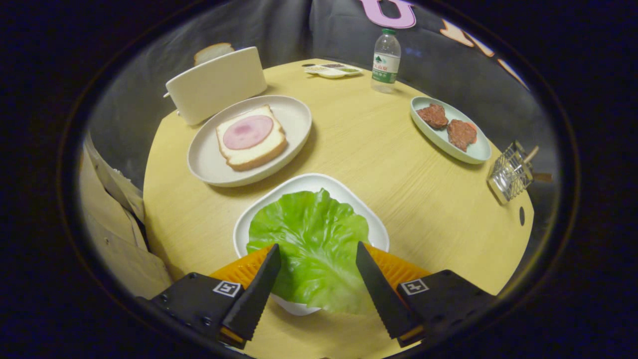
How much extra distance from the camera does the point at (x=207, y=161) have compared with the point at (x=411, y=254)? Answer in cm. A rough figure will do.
5 cm

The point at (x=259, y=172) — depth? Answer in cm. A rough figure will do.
17 cm

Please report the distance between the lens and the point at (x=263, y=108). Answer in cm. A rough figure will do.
24 cm

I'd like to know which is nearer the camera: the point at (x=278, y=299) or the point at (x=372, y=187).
The point at (x=278, y=299)

